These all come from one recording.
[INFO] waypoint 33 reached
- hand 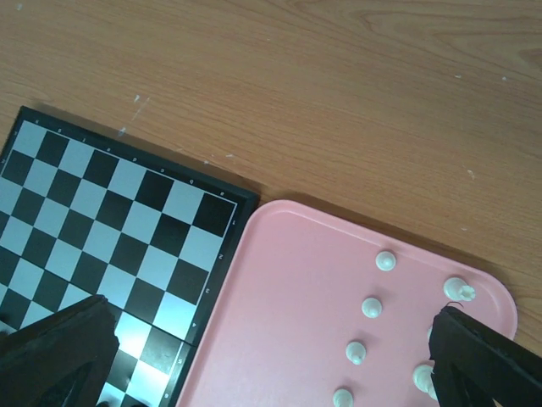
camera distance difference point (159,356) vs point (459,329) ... 8.3 inches
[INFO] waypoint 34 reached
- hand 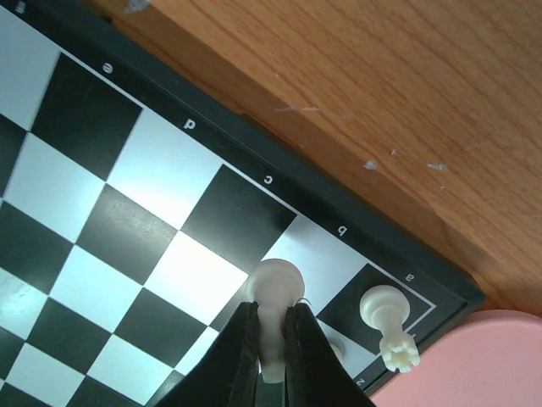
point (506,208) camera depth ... 4.9 inches
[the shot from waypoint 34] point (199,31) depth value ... 4.5 inches
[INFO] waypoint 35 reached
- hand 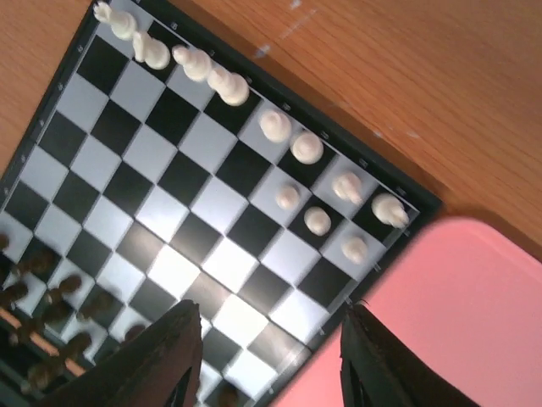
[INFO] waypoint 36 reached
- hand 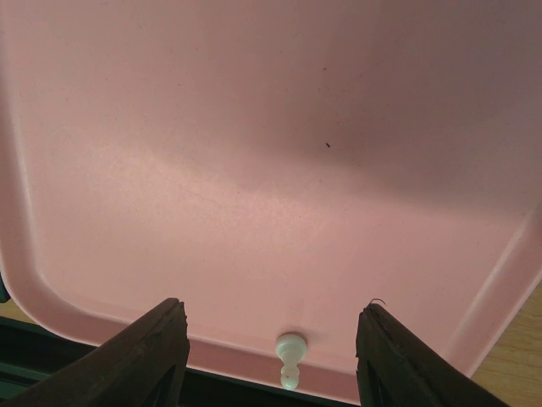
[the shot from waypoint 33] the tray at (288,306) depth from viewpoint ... 11.2 inches
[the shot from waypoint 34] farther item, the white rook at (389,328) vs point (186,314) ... Point (186,314)
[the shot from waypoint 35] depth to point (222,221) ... 9.4 inches
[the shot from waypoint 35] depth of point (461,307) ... 9.5 inches
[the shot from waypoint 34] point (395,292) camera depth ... 4.7 inches
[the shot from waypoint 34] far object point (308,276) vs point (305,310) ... Point (308,276)
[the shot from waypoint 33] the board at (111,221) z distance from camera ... 12.3 inches
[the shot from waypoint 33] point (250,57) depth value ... 12.8 inches
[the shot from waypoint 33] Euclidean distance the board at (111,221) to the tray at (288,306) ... 7.2 inches
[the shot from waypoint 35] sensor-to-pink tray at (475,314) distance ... 9.5 inches
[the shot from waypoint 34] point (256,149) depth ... 4.3 inches
